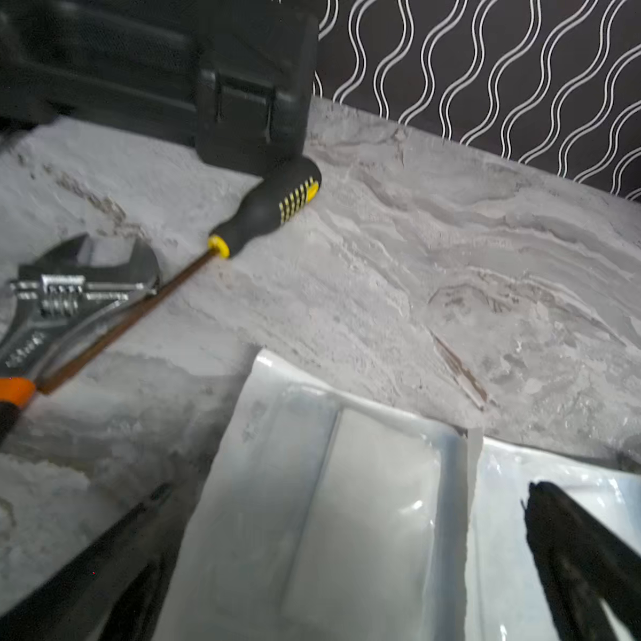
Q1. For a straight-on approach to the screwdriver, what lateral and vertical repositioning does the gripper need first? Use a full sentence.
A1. The lateral and vertical move bringing the gripper in line with the screwdriver is 4.6 centimetres to the left and 4.7 centimetres up.

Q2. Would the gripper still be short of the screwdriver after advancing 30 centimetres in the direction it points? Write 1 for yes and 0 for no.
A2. 0

